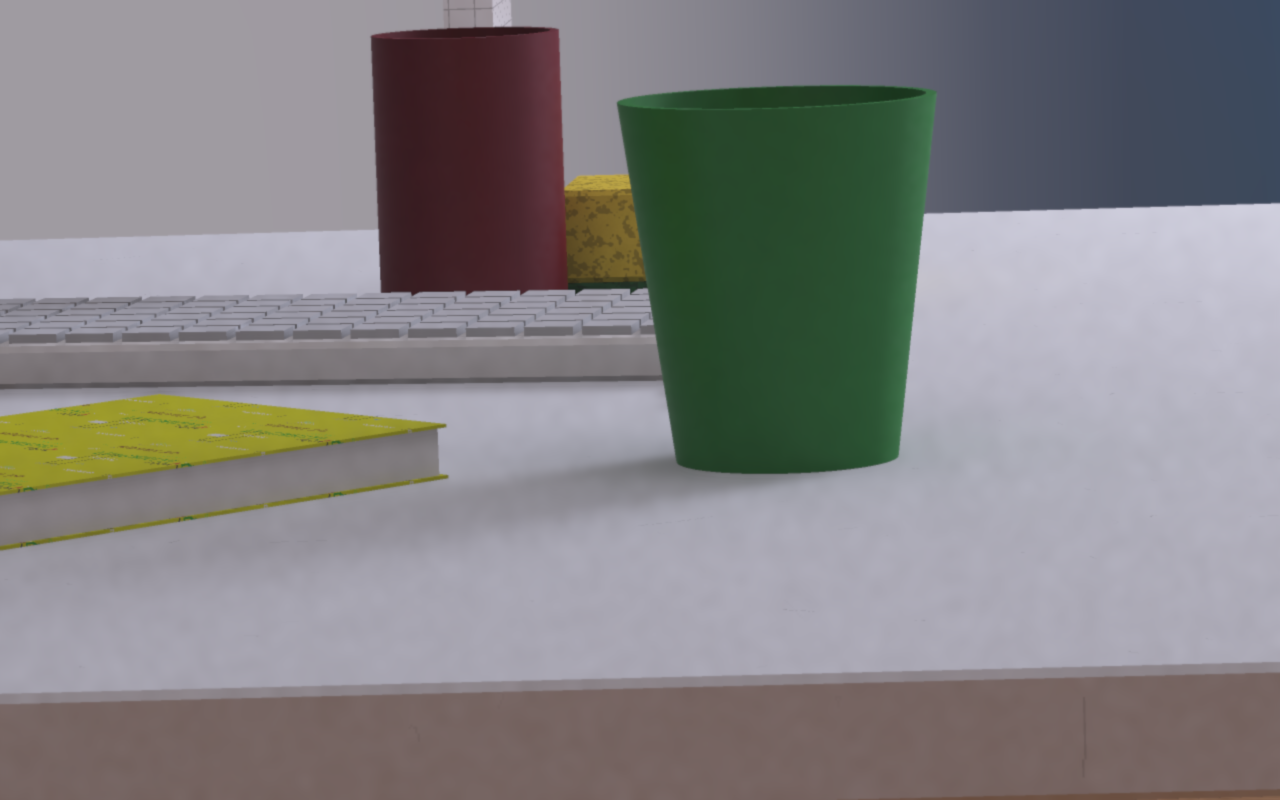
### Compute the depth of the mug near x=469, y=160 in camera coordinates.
193 cm.

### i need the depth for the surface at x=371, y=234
227 cm.

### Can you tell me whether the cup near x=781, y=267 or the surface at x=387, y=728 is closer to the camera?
The surface at x=387, y=728.

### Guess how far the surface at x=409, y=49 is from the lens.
193 cm.

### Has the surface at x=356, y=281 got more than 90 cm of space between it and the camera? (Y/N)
Y.

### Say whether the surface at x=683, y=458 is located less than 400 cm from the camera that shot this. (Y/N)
Y.

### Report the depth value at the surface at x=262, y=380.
176 cm.

